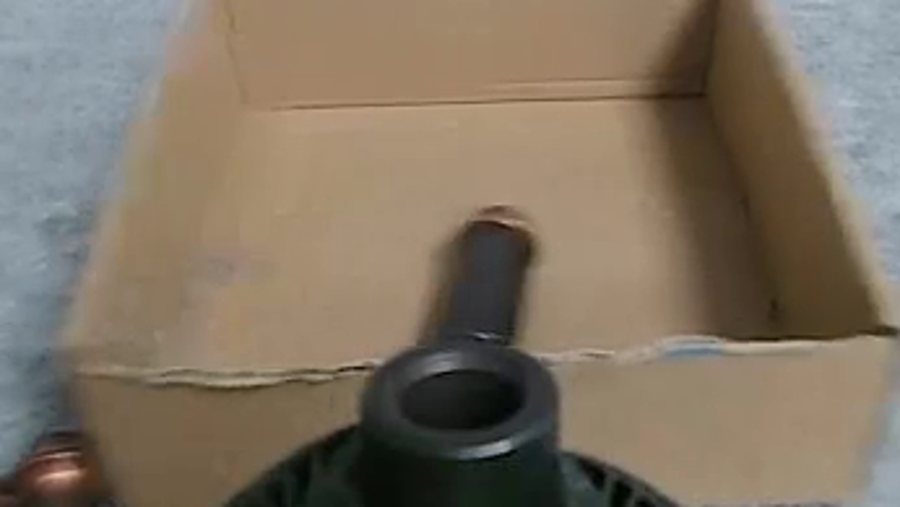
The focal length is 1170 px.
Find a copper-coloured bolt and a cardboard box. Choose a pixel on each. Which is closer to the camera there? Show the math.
Copper-coloured bolt: at (58, 477), depth ≈ 23.8 cm
Cardboard box: at (347, 105), depth ≈ 36.0 cm
Comparison: 23.8 < 36.0
Closer: copper-coloured bolt
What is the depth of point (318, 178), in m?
0.333
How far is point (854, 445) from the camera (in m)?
0.236
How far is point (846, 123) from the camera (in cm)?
35.7
